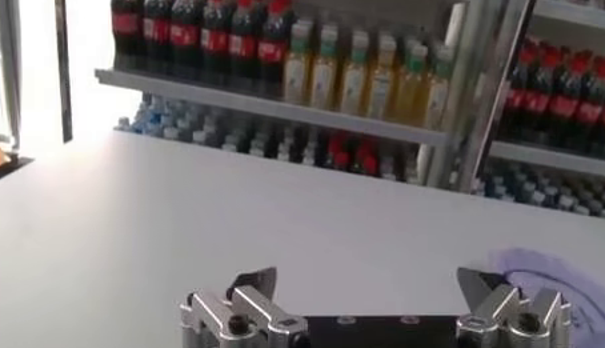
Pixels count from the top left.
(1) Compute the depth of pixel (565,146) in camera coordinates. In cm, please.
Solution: The camera is 110.7 centimeters from pixel (565,146).
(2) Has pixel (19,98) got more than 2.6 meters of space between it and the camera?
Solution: no
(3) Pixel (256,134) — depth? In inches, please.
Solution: Roughly 52.6 inches from the viewpoint.
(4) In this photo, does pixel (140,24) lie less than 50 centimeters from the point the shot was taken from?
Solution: no
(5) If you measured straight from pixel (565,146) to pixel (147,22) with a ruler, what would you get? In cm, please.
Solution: Looks like 111.9 centimeters.
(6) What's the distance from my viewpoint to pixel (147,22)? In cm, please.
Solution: I'd say 108.7 centimeters.
